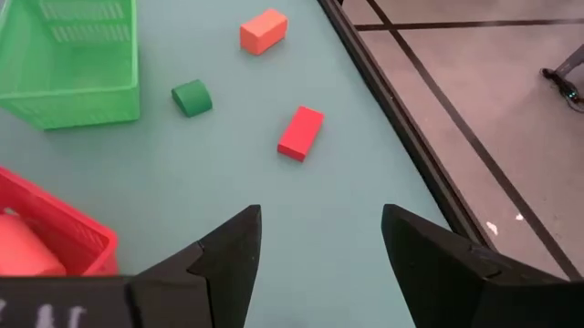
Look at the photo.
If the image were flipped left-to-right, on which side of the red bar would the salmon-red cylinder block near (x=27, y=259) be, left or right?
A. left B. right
B. right

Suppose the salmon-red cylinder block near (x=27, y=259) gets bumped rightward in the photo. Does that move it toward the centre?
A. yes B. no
A. yes

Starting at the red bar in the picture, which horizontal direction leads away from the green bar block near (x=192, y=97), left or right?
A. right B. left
A. right

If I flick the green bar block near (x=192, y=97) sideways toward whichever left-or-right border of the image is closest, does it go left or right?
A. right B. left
B. left

